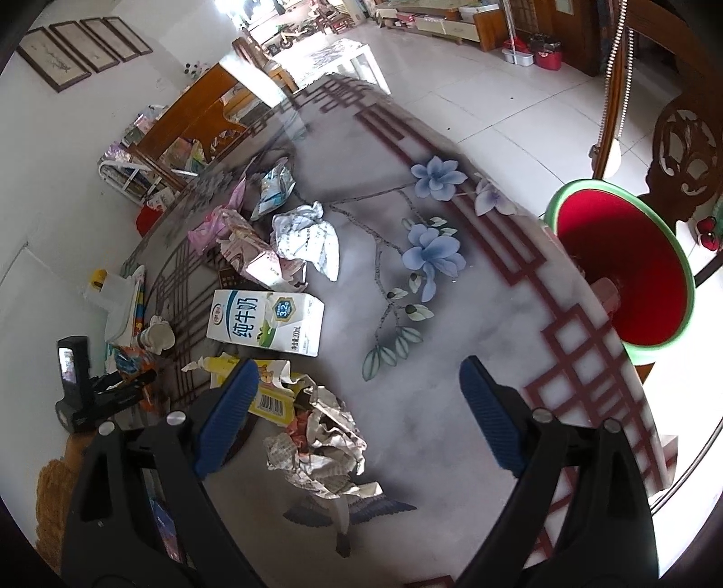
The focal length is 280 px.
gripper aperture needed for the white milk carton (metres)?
0.050

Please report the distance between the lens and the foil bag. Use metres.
0.330

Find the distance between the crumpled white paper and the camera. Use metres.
0.253

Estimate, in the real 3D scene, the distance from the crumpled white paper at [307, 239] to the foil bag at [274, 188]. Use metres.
0.127

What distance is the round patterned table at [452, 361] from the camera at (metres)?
0.198

